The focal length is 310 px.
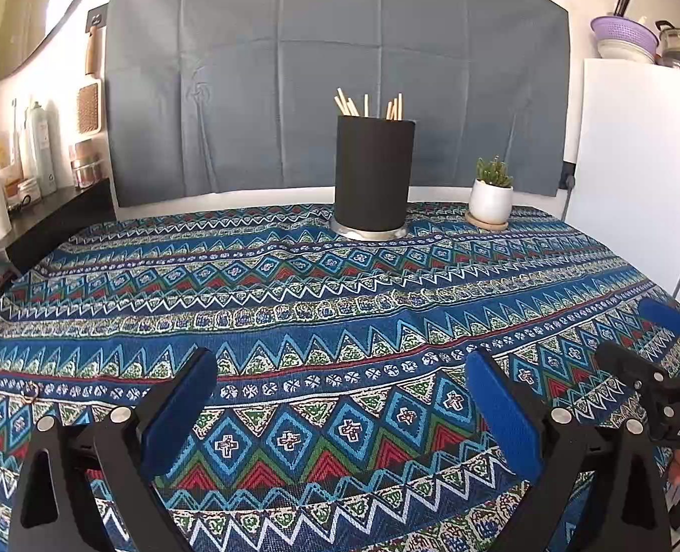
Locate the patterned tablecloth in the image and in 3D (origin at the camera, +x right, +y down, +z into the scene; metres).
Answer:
(321,298), at (-0.018, 0.022, 0.291)

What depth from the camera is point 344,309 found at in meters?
0.276

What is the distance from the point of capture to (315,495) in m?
0.131

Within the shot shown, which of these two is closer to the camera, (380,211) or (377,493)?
(377,493)

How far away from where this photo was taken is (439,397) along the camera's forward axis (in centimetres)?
19.2

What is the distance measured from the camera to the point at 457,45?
506 millimetres

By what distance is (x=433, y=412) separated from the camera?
181mm

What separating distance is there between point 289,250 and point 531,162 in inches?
28.30

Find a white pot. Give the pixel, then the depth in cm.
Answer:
(491,199), 46.2 cm

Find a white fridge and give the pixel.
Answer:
(641,179)

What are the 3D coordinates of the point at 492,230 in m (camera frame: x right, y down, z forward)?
(0.261, -0.077, 0.477)

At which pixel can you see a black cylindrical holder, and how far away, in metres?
(373, 174), 0.379 metres

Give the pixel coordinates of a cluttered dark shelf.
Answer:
(41, 189)

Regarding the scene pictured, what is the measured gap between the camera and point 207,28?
409 millimetres

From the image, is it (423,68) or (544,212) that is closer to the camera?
(423,68)

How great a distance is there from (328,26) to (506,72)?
44.1 cm

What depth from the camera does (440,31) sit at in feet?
1.591

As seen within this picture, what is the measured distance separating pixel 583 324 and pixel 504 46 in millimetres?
678

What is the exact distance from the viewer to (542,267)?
35.9cm

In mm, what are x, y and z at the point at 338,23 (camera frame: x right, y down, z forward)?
(-3, -493, 454)

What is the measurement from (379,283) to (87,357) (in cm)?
29.1

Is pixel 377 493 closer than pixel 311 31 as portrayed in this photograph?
Yes
